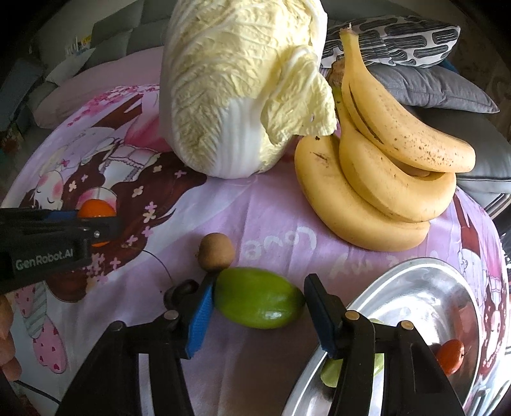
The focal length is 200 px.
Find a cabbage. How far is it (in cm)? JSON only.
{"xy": [243, 86], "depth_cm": 8.0}
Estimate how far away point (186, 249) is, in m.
0.139
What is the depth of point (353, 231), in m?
0.140
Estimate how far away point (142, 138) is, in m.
0.195
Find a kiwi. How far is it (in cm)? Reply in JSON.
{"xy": [217, 252], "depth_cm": 12.2}
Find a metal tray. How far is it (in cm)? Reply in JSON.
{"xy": [415, 288], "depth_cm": 12.4}
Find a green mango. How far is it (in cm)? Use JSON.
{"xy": [257, 298], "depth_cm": 9.7}
